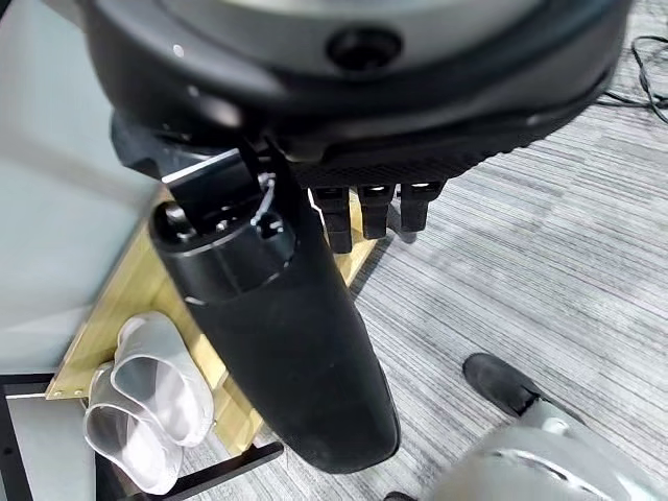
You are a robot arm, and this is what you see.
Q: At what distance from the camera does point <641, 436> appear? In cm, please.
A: It's roughly 45.2 cm from the lens.
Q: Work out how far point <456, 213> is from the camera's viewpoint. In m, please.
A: Its depth is about 0.640 m.
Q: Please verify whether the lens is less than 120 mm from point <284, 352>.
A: yes
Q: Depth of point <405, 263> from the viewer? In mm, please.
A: Around 666 mm.
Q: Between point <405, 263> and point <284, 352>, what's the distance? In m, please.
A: 0.619 m
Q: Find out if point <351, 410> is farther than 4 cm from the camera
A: yes
